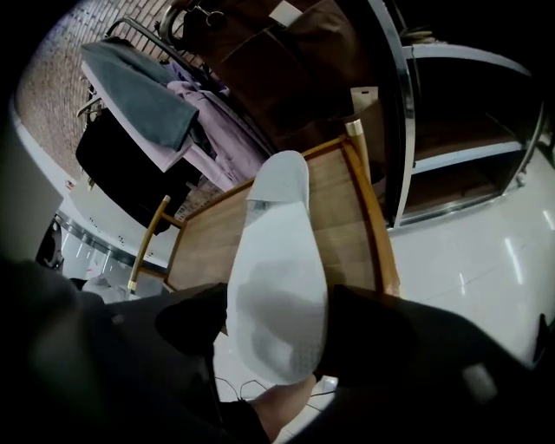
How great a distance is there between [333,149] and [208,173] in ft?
1.500

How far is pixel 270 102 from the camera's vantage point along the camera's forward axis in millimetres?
224

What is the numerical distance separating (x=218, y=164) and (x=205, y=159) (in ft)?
0.175

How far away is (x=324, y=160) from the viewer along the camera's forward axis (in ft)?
0.663

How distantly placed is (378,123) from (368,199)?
0.253 m

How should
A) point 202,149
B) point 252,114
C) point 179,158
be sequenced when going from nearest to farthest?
point 252,114
point 179,158
point 202,149

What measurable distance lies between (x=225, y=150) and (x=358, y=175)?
34.9 cm

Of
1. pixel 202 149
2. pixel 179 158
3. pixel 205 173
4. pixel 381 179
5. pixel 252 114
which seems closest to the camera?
pixel 252 114

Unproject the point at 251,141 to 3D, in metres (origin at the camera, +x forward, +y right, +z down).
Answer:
(0.351, -0.081, -0.239)

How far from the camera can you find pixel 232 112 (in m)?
0.336

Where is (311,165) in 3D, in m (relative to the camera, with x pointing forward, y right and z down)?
(0.214, 0.058, -0.099)

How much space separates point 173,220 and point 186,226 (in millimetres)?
90

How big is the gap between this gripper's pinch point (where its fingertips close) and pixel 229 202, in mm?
294

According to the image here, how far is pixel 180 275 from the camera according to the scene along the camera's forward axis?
1.083 feet

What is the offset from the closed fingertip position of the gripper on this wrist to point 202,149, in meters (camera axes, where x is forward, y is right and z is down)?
(0.293, -0.266, -0.314)

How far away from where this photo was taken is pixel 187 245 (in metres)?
0.395

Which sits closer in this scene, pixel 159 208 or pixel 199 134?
pixel 199 134

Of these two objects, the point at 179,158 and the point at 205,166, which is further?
the point at 205,166

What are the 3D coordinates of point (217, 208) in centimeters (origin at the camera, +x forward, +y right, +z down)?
(37.8, -18.6, -4.1)

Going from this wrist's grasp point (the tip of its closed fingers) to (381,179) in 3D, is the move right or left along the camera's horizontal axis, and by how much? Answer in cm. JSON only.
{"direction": "right", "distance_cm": 33.5}

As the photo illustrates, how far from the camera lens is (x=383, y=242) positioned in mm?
97

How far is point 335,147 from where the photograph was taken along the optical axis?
0.198m

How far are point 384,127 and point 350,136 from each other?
18.4cm

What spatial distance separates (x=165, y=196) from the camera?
48.5 centimetres

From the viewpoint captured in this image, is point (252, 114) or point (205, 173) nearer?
point (252, 114)

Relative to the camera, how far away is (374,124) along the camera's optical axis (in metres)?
0.214
